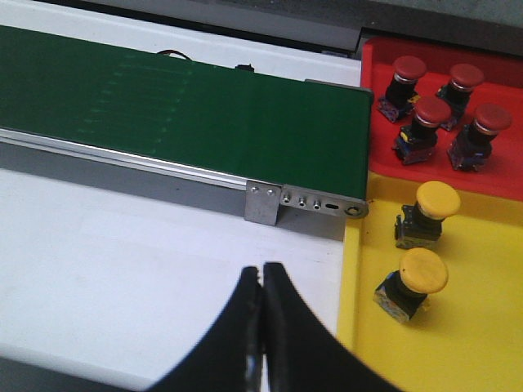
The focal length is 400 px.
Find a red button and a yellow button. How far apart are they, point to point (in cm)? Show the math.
Red button: pixel (409, 67), depth ≈ 46.8 cm
Yellow button: pixel (423, 273), depth ≈ 31.8 cm
Offset across the image ≈ 21.1 cm
Depth offset = 46.8 − 31.8 = 15.0 cm
Straight-line distance = √(offset across the image² + depth offset²) = √(21.1² + 15.0²) = 25.9 cm
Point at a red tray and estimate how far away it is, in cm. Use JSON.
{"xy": [500, 179], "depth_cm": 47.6}
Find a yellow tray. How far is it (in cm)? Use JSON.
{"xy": [462, 345], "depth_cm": 36.2}
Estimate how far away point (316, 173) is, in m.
0.380
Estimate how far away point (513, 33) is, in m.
0.512
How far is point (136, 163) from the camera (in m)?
0.382
